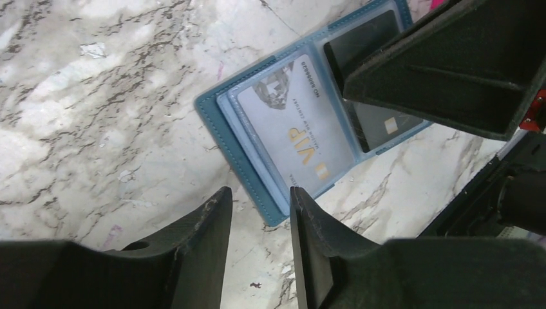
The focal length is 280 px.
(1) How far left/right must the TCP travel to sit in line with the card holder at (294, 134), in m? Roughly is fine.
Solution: right: 0.02m
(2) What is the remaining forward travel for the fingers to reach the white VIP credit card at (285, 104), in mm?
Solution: 65mm
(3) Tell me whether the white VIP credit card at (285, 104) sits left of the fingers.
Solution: no
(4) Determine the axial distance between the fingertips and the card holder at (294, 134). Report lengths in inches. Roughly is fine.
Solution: 2in
